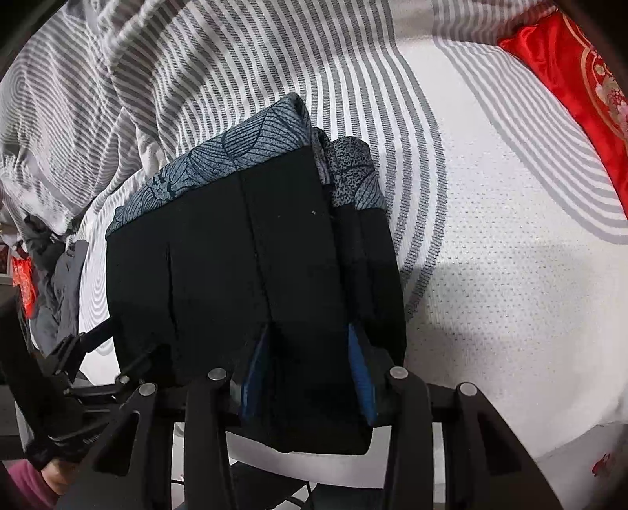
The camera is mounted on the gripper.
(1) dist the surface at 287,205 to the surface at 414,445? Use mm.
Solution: 113 millimeters.
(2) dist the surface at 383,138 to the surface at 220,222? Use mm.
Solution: 145 millimeters.
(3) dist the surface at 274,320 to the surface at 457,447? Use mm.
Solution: 101 millimeters.
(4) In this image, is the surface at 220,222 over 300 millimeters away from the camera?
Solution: Nope.
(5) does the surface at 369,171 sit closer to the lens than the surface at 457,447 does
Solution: Nope.
